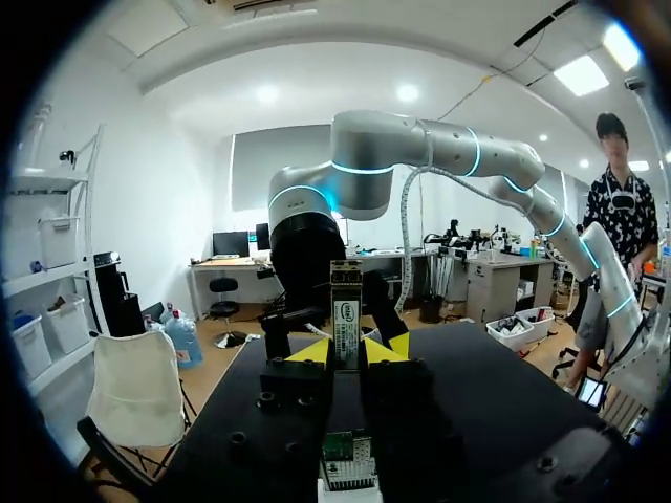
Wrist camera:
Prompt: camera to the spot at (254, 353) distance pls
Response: 19.4 in, roughly.

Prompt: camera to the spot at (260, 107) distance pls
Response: 81.0 in, roughly.

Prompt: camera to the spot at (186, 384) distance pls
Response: 44.7 in, roughly.

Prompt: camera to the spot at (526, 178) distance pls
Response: 13.2 in, roughly.

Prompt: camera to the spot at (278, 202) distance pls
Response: 11.8 in, roughly.

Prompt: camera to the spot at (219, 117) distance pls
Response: 80.6 in, roughly.

